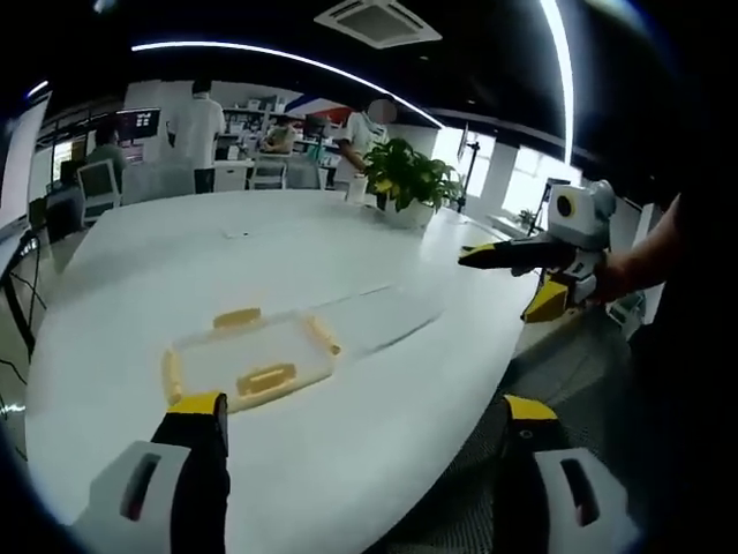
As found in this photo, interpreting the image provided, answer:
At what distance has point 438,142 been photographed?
5.546 meters

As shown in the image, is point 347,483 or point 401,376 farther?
point 401,376

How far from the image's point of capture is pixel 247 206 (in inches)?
30.12

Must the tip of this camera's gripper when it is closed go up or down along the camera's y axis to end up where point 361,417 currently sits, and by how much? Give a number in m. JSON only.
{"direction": "down", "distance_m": 0.078}

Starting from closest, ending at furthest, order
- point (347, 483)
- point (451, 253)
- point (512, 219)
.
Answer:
1. point (347, 483)
2. point (451, 253)
3. point (512, 219)

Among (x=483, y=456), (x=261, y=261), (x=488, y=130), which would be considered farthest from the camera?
(x=488, y=130)

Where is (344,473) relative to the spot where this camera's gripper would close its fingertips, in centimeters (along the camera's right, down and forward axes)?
(-1.5, 10.6, 3.6)

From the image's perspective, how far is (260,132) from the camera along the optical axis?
15.298 feet

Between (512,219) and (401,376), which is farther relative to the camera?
(512,219)

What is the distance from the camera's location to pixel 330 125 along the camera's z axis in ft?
13.793

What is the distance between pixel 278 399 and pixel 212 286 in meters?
0.229

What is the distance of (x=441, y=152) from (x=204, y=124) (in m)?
5.659

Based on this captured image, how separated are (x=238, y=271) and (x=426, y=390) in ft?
1.161

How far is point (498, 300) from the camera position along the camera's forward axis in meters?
0.533

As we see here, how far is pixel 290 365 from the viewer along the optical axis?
0.214 meters

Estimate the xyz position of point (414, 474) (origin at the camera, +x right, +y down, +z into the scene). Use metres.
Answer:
(0.044, 0.168, 0.167)

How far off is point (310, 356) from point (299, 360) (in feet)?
0.051

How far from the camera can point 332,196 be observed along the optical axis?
118.1 cm

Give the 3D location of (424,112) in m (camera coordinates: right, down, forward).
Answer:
(1.520, -4.427, 4.967)

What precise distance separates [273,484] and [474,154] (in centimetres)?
262.3

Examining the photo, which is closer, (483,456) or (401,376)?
(483,456)

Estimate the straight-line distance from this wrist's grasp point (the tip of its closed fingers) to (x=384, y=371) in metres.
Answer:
0.163

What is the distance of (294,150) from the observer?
4.543 metres

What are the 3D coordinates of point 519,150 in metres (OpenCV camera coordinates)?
(3.674, -3.227, 4.308)

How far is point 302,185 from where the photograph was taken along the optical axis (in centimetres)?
256.4

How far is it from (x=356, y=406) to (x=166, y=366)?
0.703ft

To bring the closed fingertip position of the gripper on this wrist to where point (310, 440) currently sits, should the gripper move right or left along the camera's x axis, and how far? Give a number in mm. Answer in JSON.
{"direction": "left", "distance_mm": 46}
